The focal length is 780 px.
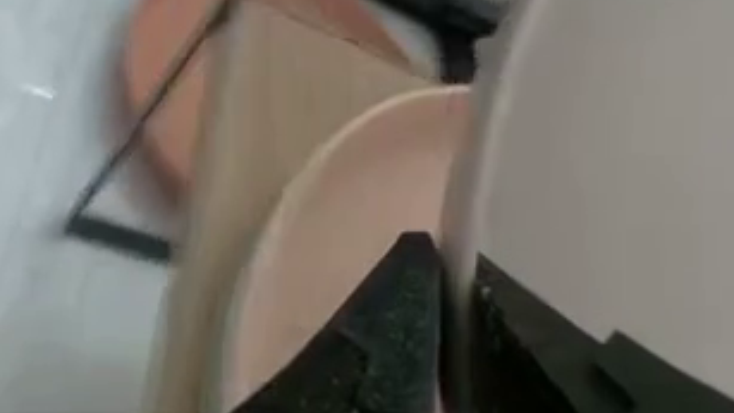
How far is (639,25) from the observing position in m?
0.124

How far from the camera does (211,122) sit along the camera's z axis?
18.3cm

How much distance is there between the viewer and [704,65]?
0.132m

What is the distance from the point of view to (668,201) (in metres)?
0.137

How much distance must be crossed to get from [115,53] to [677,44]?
0.283m

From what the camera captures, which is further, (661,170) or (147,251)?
(147,251)

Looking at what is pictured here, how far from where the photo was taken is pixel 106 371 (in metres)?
0.289

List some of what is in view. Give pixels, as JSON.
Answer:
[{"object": "peach plate", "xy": [309, 268]}]

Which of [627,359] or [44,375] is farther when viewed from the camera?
[44,375]

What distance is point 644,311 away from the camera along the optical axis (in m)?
0.138

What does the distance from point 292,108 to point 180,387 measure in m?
0.078

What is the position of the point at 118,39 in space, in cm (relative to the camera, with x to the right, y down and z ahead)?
(-11.7, -7.9, 35.6)

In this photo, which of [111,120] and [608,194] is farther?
[111,120]

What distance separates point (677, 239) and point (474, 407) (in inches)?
2.51

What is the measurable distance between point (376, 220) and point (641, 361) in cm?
13.2

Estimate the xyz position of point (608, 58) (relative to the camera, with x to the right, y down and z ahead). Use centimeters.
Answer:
(3.9, -2.4, 12.3)

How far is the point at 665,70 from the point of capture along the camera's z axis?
0.423 feet

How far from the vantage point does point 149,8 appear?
0.362 m
